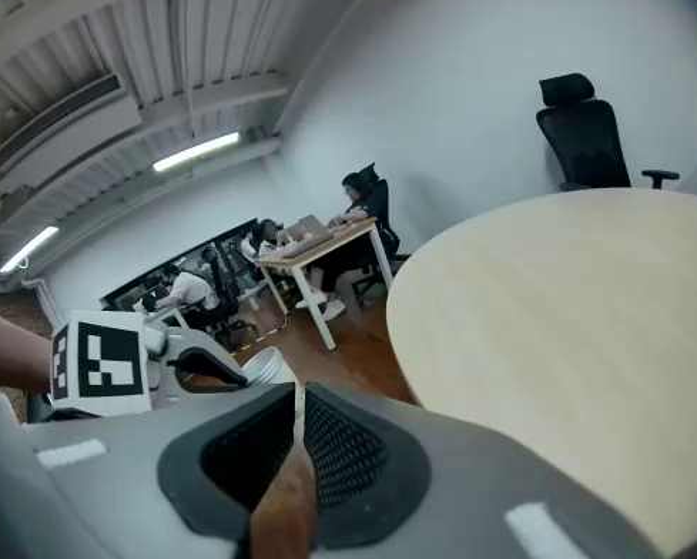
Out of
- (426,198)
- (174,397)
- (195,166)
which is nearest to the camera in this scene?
(174,397)

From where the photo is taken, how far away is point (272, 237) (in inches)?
86.97

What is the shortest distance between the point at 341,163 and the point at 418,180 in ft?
3.148

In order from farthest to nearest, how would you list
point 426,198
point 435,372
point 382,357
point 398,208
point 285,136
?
1. point 285,136
2. point 398,208
3. point 426,198
4. point 382,357
5. point 435,372

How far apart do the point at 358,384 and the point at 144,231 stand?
3.722 meters

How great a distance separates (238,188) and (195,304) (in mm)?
2431

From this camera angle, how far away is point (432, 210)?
1740 millimetres

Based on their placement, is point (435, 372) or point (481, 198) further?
point (481, 198)

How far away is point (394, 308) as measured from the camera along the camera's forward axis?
371 millimetres

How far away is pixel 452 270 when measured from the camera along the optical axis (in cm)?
42.3

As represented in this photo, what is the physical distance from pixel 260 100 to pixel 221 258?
8.166ft

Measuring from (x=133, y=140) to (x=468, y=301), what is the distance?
2696 mm

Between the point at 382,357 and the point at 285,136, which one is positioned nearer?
the point at 382,357

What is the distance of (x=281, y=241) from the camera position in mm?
1778

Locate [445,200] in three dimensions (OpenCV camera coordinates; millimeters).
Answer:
(760, -601, 1604)

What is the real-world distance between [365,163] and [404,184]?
0.469 m

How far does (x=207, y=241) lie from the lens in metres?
3.007

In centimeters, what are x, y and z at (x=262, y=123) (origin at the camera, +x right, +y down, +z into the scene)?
(-122.6, -245.5, 274.9)

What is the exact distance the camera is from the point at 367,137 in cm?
180.4

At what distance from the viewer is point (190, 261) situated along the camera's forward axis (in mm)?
2909

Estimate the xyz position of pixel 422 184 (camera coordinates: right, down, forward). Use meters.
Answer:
(0.615, -0.757, 1.678)

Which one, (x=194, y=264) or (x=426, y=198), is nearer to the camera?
(x=426, y=198)

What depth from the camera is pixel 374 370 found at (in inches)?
43.91
